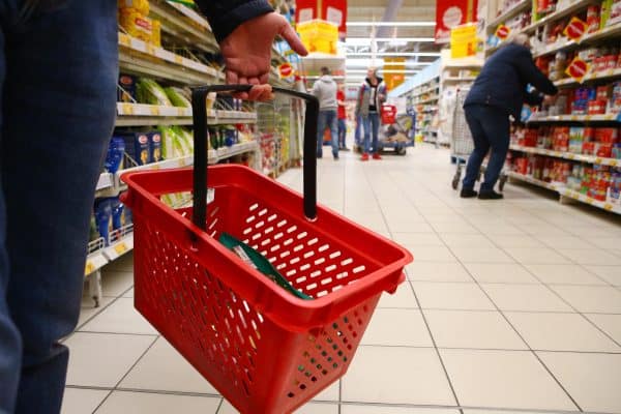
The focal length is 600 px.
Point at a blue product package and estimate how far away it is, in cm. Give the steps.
Pixel: (104, 217)
Edges: (101, 199), (106, 244)
Size in pixels = √((106 − 101)² + (244 − 199)²) = 45 px
Physical size ≈ 17.0 cm
Depth = focal length × physical size ÷ size in pixels = 600 × 17.0 ÷ 45 = 226.7 cm
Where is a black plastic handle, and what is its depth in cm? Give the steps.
Pixel: (204, 147)
Edges: (195, 147), (316, 148)
Size in pixels = √((316 − 195)² + (148 − 147)²) = 121 px
Physical size ≈ 25.1 cm
Depth = focal length × physical size ÷ size in pixels = 600 × 25.1 ÷ 121 = 124.5 cm
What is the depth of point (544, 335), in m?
2.011
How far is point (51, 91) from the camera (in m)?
0.954
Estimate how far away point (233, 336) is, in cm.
123.0
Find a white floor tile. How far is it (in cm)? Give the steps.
Pixel: (503, 380)
Edges: (444, 363), (574, 406)
Size in pixels = √((574 − 444)² + (406 − 363)²) = 137 px
Physical size ≈ 40.2 cm
Depth = focal length × physical size ÷ size in pixels = 600 × 40.2 ÷ 137 = 176.1 cm
